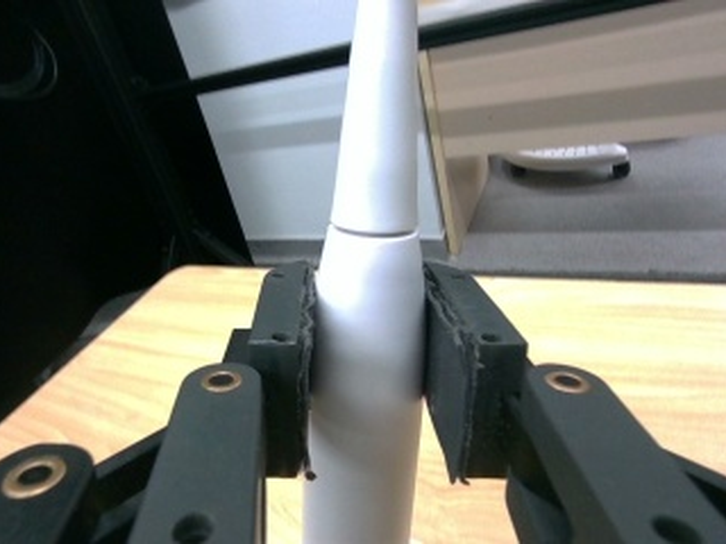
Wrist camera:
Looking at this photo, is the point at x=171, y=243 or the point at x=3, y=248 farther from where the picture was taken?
The point at x=171, y=243
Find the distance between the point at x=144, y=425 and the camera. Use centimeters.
~36.0 centimetres
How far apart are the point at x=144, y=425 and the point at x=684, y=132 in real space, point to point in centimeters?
~126.8 centimetres
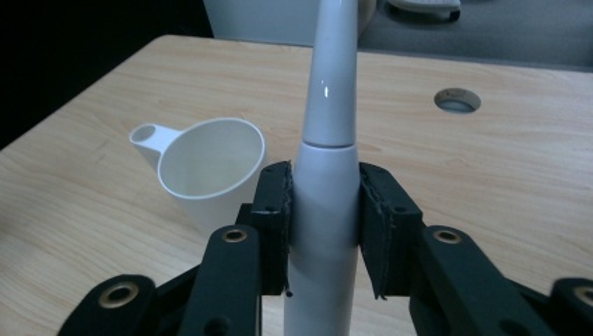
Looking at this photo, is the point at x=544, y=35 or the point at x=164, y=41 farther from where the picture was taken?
The point at x=544, y=35
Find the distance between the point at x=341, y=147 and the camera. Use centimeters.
~8.6 centimetres
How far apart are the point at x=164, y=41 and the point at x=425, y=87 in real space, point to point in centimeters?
~48.4 centimetres
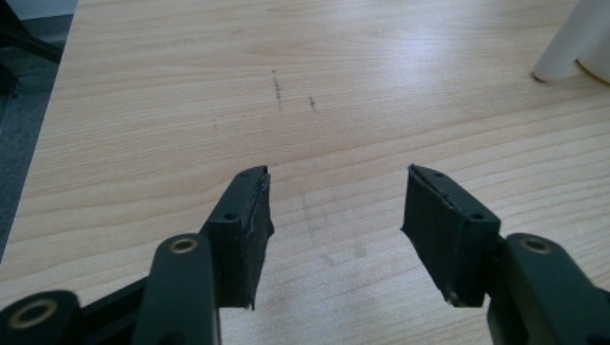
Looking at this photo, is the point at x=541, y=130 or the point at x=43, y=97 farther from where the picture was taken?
The point at x=43, y=97
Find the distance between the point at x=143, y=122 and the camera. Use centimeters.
~19.5 centimetres
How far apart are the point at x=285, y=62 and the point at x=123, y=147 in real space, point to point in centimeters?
~12.1 centimetres
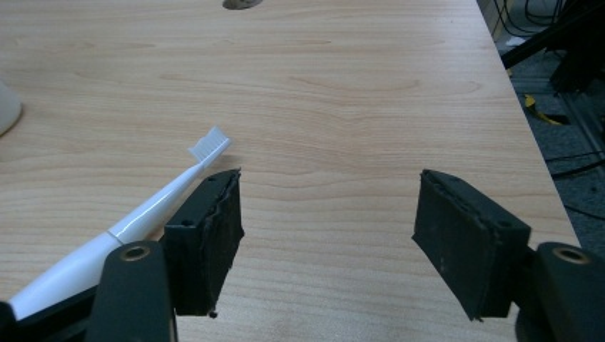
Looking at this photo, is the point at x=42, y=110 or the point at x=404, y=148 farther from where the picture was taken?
The point at x=42, y=110
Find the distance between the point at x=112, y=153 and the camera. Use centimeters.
~21.2 centimetres
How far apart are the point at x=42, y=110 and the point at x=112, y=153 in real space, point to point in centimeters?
~10.2 centimetres
